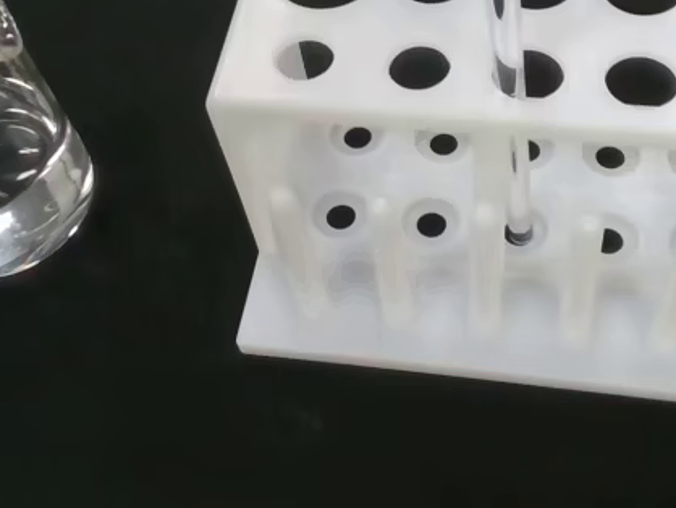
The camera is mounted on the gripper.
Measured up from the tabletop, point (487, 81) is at 9 cm.
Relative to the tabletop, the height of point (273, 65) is 9 cm.
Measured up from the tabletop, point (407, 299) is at 2 cm.
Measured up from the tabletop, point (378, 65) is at 9 cm.
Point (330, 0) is 8 cm above the tabletop.
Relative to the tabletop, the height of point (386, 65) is 9 cm.
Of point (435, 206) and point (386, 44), point (386, 44) is higher.
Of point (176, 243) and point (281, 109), point (281, 109) is higher.
